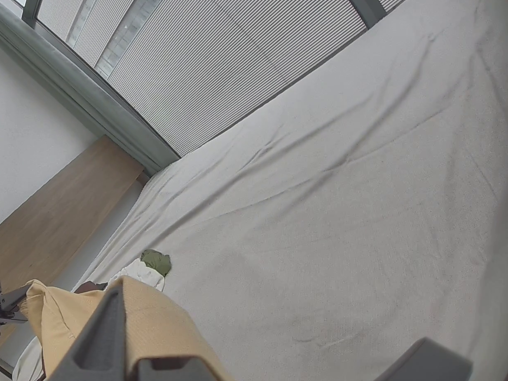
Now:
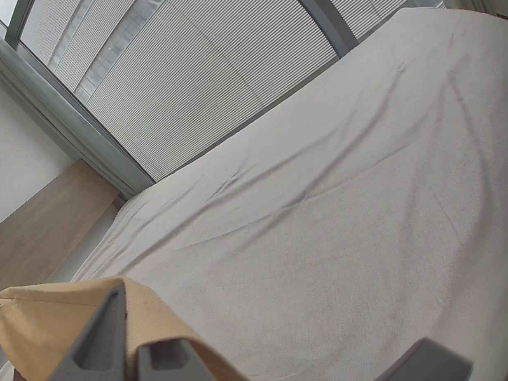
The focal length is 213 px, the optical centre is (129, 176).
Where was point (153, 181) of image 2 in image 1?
[178, 155]
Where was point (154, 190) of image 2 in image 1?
[181, 164]
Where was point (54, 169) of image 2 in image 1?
[78, 146]
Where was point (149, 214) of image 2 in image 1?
[177, 187]
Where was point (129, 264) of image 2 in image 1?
[160, 236]
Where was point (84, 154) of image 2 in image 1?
[108, 130]
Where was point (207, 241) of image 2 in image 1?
[244, 208]
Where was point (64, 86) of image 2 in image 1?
[84, 62]
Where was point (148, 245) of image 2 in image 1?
[180, 216]
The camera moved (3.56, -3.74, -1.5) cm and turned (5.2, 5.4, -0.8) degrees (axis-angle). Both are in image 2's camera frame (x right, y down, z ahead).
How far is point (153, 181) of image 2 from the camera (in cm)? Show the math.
Same point in image 1: (178, 155)
Lens distortion: small
Corrected for the turn = (178, 155) rotated by (-5.2, -5.4, 0.8) degrees = (157, 175)
Disparity in y = 175 - 181 = -6 px, too small to triangulate
Depth ≈ 147.3 cm
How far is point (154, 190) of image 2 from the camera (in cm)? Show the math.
Same point in image 1: (181, 164)
Lens distortion: small
Corrected for the turn = (181, 164) rotated by (-5.2, -5.4, 0.8) degrees = (160, 184)
Disparity in x = 160 - 154 = 6 px, too small to triangulate
Depth ≈ 125.7 cm
